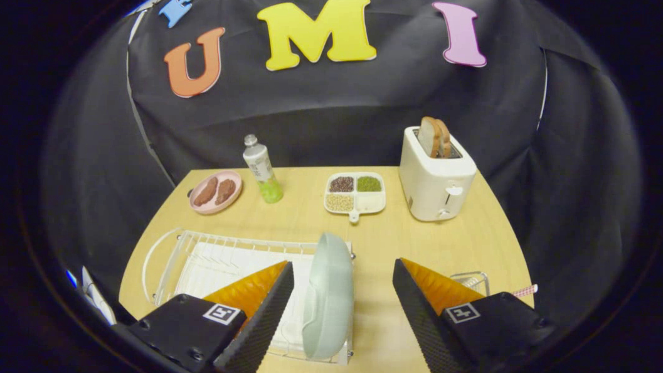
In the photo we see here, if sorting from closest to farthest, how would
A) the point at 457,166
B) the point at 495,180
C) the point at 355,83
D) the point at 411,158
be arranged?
the point at 457,166 < the point at 411,158 < the point at 355,83 < the point at 495,180

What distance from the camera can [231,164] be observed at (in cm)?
79.8

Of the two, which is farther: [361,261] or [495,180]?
[495,180]

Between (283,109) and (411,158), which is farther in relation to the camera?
(283,109)

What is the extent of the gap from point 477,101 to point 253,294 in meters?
0.827

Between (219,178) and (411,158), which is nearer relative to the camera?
(411,158)

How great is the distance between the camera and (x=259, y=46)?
1.517 ft

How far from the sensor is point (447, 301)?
0.077 meters

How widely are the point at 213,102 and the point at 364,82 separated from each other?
1.811 feet

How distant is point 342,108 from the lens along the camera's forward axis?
2.015ft

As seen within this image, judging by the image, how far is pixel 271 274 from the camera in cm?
12.1

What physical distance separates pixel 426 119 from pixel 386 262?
378 millimetres

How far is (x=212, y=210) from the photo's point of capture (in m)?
0.524

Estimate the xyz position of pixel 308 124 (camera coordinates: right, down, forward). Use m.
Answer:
(-0.082, -0.244, 0.660)

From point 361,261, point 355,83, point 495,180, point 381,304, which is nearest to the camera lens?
point 381,304

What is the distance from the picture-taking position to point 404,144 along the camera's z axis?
510mm

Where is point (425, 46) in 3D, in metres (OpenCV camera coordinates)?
(0.282, -0.502, 0.425)

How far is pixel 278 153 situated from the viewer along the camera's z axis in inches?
29.47

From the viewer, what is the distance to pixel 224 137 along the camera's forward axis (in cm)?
70.7

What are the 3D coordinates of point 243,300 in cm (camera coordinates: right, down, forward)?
(-5.0, 7.2, 8.6)

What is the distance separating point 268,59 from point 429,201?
66.9 centimetres

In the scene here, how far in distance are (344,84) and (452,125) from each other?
41.9cm

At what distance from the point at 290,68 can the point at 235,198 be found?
50.0 cm
